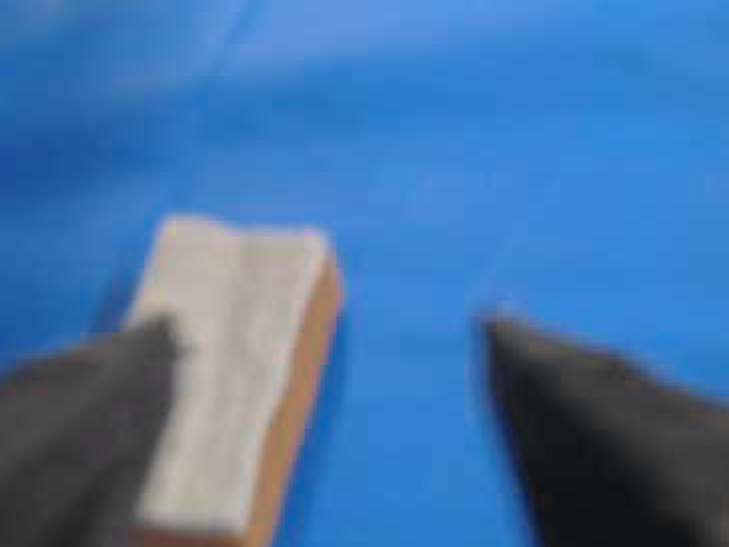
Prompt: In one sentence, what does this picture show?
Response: It shows a blurry view of two dark gripper fingers near a block with a pale top and orange-brown sides on a blue surface.

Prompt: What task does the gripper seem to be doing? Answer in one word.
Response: Grasping

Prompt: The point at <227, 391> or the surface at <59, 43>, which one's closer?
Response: The point at <227, 391>.

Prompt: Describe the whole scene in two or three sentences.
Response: A long block with a pale grey top and orange-brown sides lies on a bright blue surface. Two dark, pointed gripper fingers reach in from the lower left and lower right, and the left one overlaps the block in the view. The picture is blurry, and no other objects stand out.

